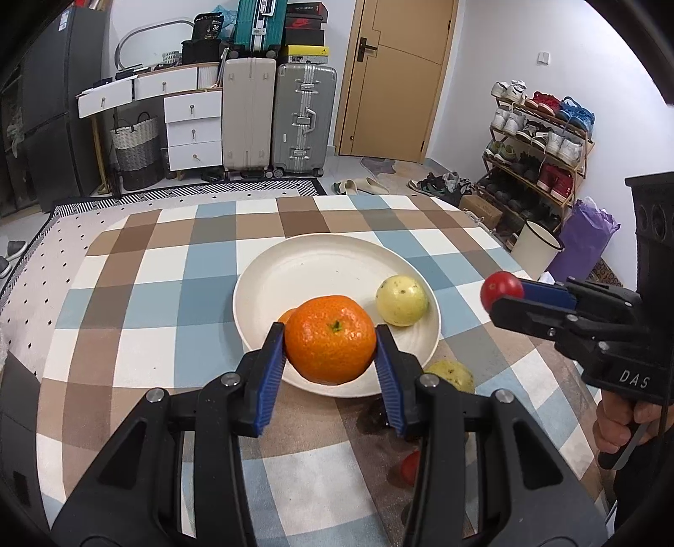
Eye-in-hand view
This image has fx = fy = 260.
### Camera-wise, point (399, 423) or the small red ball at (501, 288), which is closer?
Point (399, 423) is closer to the camera.

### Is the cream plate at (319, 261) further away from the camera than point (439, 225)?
No

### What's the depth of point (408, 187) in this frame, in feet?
It's 5.9 ft away.

